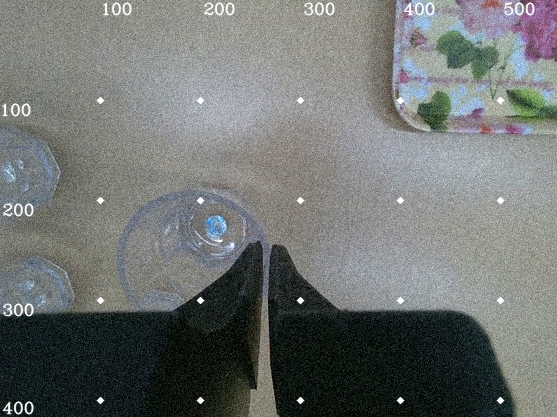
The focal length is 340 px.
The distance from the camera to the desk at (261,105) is 0.20 meters.
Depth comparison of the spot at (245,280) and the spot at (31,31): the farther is the spot at (31,31).
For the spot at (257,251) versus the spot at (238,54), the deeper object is the spot at (238,54).
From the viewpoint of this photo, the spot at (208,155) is 0.20 meters away.
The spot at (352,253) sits 0.22 meters from the camera.
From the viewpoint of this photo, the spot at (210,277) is 0.21 meters away.
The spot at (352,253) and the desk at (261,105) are 0.11 meters apart.
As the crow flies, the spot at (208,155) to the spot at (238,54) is 0.06 meters.
